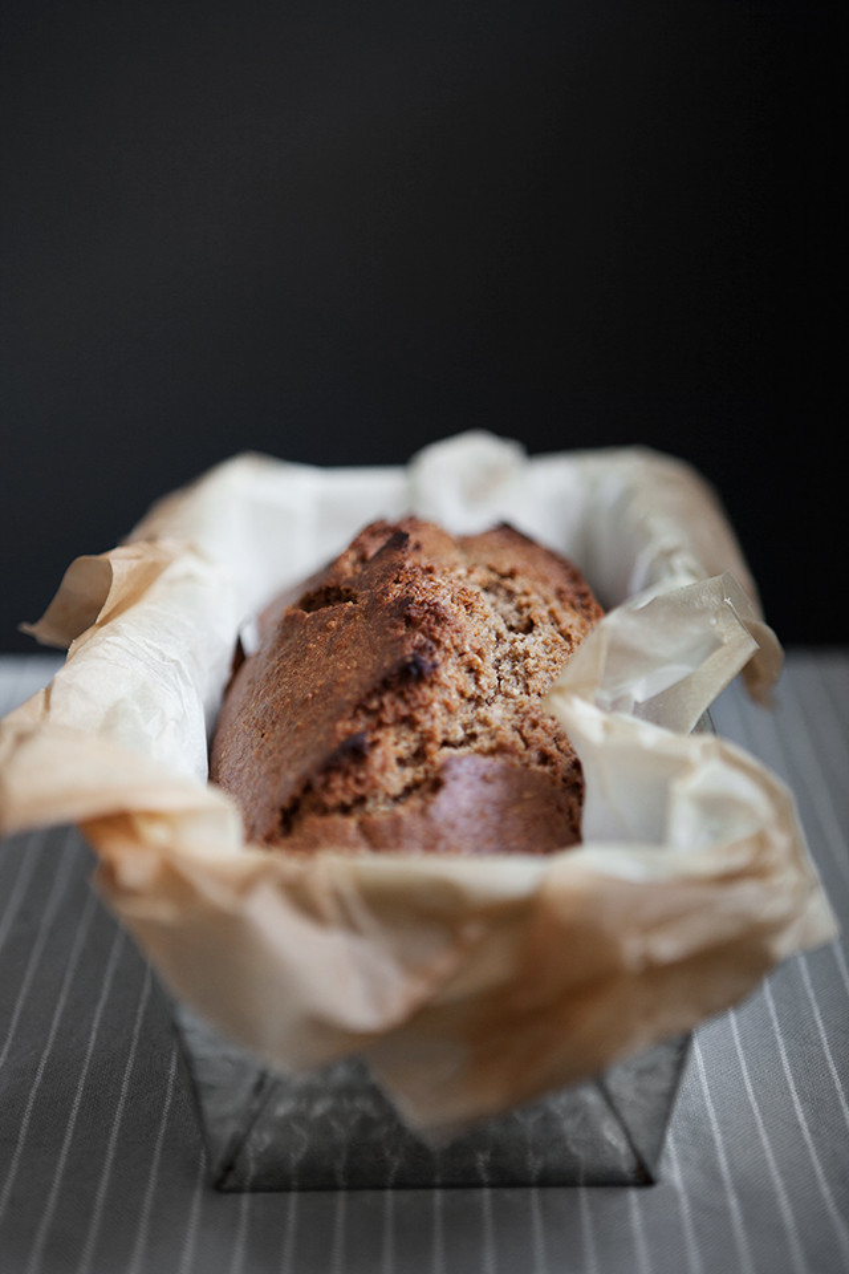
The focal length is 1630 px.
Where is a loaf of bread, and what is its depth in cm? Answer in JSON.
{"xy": [410, 701], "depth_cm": 42.7}
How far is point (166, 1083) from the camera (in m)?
0.436
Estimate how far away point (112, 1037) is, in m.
0.454
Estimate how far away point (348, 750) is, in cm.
41.3
